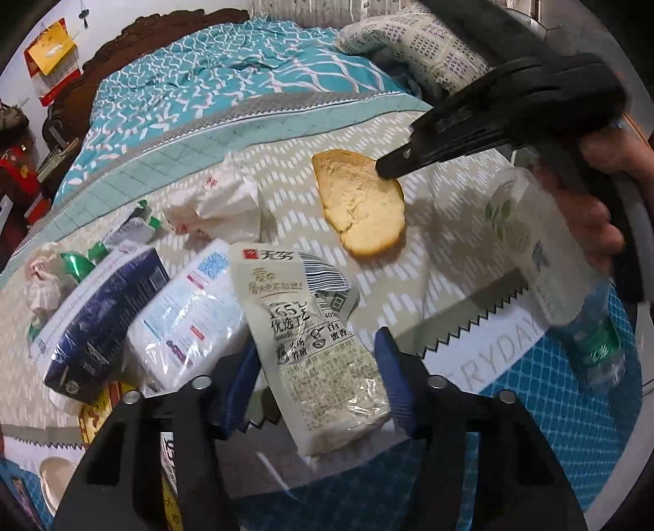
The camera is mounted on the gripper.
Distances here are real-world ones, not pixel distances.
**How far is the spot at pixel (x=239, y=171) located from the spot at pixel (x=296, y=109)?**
Approx. 236 mm.

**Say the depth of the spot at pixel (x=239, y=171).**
Approx. 171 mm.

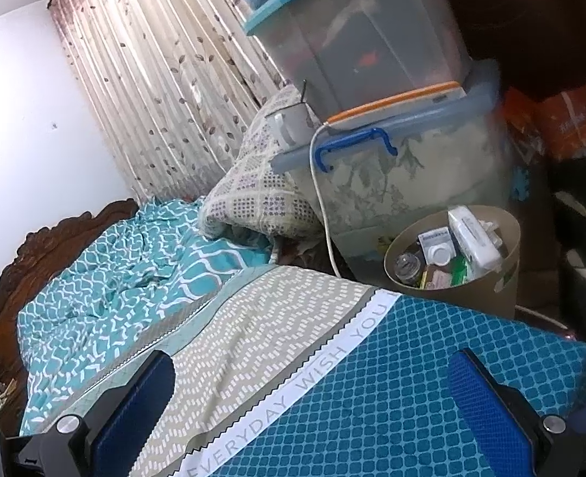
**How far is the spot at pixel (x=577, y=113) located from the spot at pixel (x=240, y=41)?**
Approx. 1344 mm.

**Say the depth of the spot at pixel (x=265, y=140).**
Approx. 909 mm.

